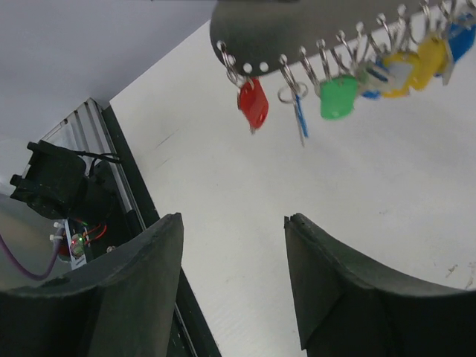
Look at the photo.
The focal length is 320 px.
Q: Suppose you trimmed away the right half of the picture. Would most of the yellow key at (431, 55) remain?
A: No.
Q: Going sideways from the right border of the picture to the yellow key at (431, 55), would the path cross the green key at (338, 97)'s horizontal position?
A: No.
